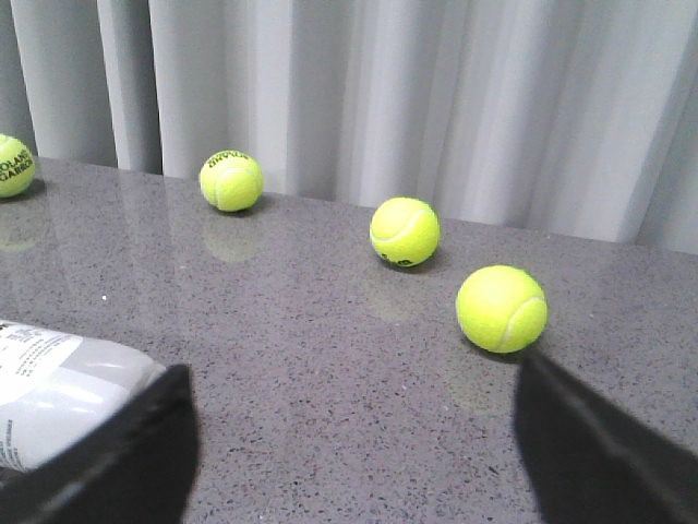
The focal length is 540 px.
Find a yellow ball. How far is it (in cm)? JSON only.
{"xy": [500, 302], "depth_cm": 39.2}
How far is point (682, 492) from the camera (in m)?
0.065
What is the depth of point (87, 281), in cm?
46.6
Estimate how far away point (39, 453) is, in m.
0.267
